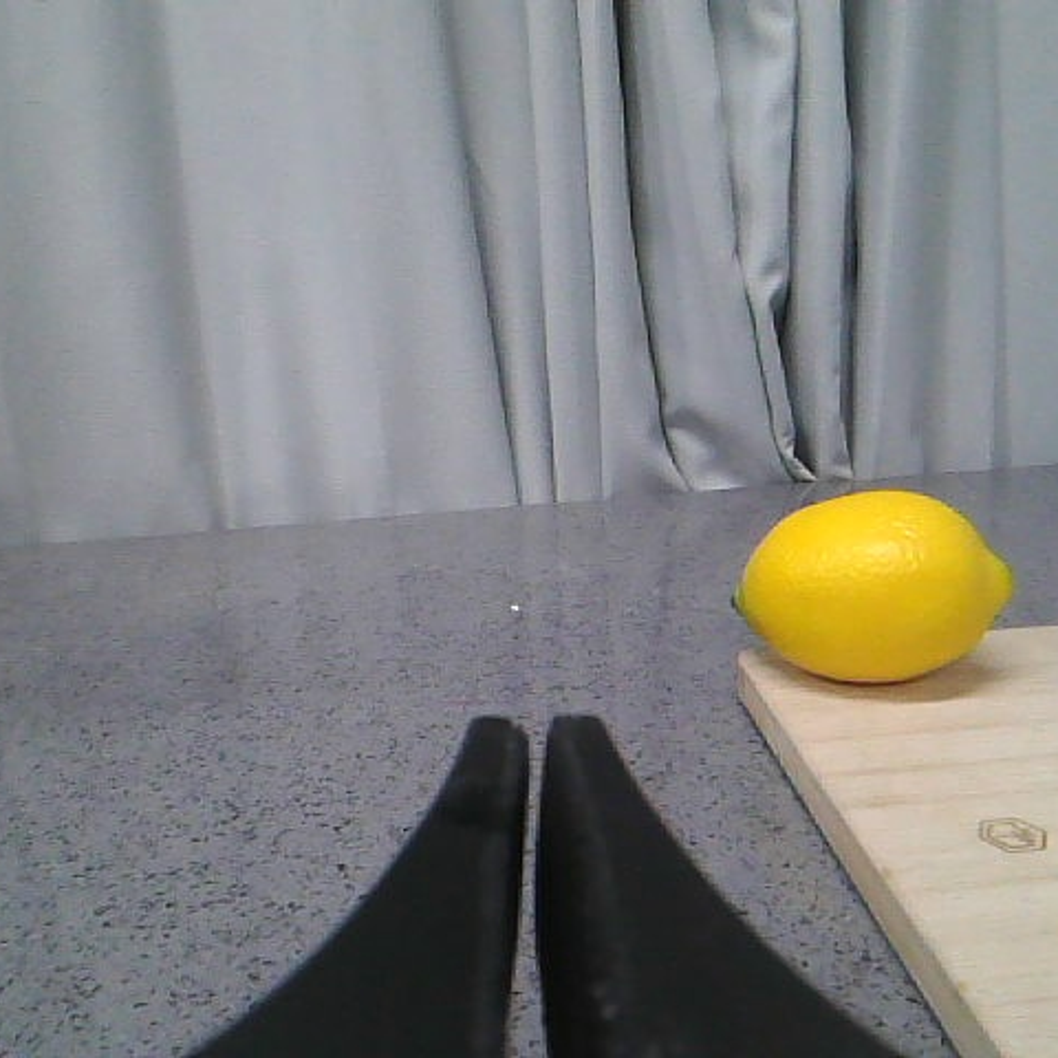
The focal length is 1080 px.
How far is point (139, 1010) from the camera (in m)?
0.27
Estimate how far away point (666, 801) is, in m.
0.35
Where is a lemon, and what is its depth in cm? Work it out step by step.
Position in the image: (871, 585)
Edge pixels: (796, 664), (951, 508)
Apparent size = √((951 − 796)² + (664 − 508)²) = 220 px
Actual size ≈ 7.4 cm
Depth = focal length × actual size ÷ apparent size = 1080 × 7.4 ÷ 220 = 36.3 cm
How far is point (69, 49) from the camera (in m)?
0.63
